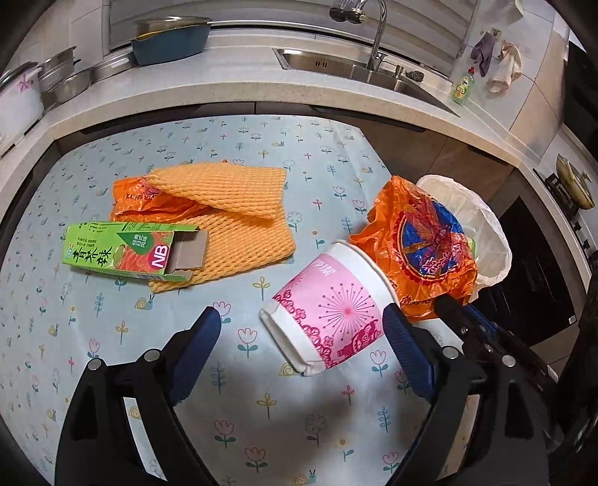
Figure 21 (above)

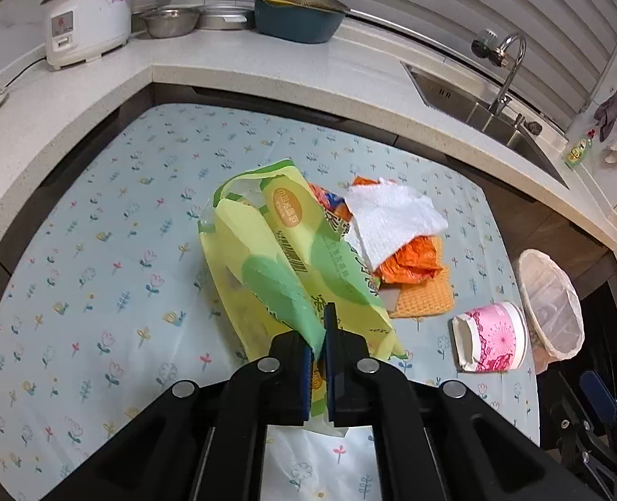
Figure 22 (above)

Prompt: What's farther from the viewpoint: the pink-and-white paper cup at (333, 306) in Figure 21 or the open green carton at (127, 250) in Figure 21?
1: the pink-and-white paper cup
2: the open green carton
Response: 2

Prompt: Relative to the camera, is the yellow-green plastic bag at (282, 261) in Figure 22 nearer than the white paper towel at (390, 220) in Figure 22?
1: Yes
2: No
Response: 1

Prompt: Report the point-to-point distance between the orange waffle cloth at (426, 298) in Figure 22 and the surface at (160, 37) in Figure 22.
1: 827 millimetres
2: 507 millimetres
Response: 1

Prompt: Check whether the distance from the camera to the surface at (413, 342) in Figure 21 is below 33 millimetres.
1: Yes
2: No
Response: 2

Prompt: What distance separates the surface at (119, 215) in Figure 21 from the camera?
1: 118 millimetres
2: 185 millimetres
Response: 2

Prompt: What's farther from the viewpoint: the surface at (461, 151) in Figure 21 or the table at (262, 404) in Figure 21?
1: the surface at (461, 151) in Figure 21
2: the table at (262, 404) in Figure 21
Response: 1

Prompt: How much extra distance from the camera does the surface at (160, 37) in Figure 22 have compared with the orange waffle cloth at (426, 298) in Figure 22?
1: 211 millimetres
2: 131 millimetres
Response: 1

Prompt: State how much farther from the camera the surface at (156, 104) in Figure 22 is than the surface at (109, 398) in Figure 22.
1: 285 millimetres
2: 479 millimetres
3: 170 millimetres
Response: 1

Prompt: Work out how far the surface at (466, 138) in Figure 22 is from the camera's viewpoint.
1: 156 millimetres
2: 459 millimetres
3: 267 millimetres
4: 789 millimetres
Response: 2

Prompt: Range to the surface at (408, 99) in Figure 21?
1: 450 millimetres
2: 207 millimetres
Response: 1

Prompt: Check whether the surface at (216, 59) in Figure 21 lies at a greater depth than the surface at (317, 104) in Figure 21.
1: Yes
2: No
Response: 1

